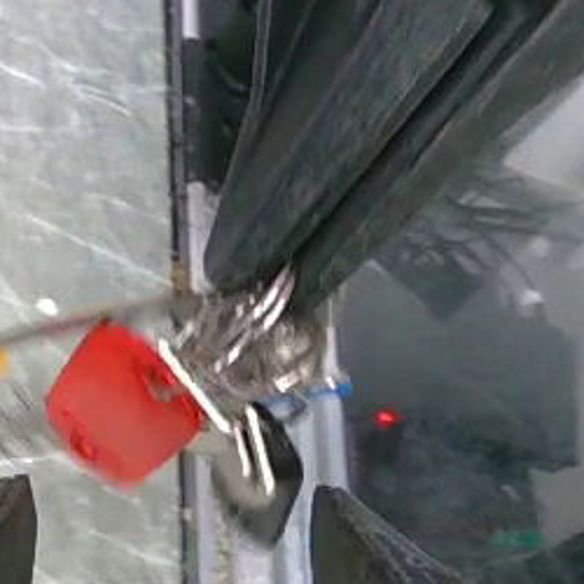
Prompt: If one arm comes in from the left edge of the photo and another from the right, which arm is nearer to the red-tagged key near [122, 412], right or left?
Response: left

Prompt: Would the right arm have the shorter reach to the red-tagged key near [122, 412], if arms stood at the photo's left and right edges?
Response: no

